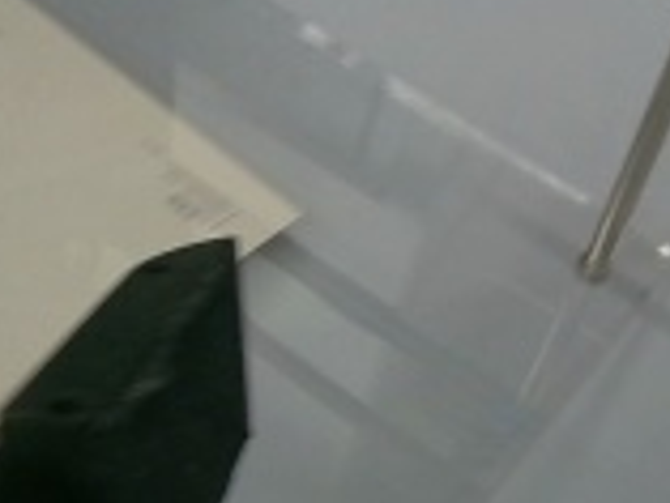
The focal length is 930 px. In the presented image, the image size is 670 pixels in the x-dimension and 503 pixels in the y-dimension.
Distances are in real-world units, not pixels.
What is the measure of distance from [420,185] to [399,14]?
0.202 ft

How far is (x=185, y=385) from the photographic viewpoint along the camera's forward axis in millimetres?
80

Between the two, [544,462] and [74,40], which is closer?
[544,462]

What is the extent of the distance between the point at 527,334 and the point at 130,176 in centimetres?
9.9

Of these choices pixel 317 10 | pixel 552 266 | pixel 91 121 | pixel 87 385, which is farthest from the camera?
pixel 317 10

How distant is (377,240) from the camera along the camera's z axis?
216mm

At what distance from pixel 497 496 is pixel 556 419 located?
21mm

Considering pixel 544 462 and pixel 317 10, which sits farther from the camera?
pixel 317 10

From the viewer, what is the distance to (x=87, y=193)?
0.730 ft

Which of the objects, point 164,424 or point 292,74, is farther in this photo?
point 292,74

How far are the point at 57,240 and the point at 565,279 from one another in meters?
0.11

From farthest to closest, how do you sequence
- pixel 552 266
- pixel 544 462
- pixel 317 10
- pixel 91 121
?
pixel 317 10
pixel 91 121
pixel 552 266
pixel 544 462

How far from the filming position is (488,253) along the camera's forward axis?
0.701 ft

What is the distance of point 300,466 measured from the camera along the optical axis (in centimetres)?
18.5

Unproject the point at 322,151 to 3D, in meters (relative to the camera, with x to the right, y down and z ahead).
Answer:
(-0.002, -0.025, 0.231)

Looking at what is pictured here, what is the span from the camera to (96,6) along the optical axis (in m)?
0.26

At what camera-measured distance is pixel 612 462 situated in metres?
0.18

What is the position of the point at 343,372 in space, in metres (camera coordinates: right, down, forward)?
(0.003, 0.025, 0.197)

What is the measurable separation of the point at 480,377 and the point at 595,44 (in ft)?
0.37

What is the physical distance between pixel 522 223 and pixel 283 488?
0.08 meters

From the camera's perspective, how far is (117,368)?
7.5 cm

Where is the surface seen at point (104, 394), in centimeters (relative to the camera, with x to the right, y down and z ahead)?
(-1.7, 1.0, 7.1)

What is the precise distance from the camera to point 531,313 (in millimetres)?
204
